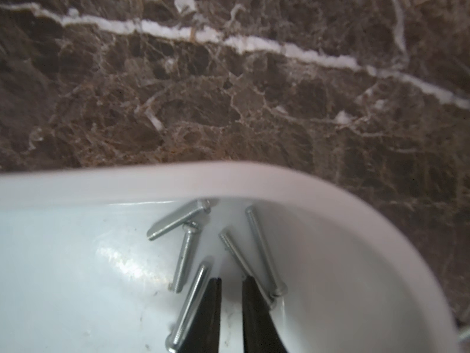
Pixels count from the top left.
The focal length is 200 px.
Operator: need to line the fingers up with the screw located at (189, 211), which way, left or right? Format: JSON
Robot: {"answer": "left"}
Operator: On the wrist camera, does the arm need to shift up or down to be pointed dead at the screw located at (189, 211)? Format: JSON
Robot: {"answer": "up"}
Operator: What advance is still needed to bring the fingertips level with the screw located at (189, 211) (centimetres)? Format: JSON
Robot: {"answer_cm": 1.7}
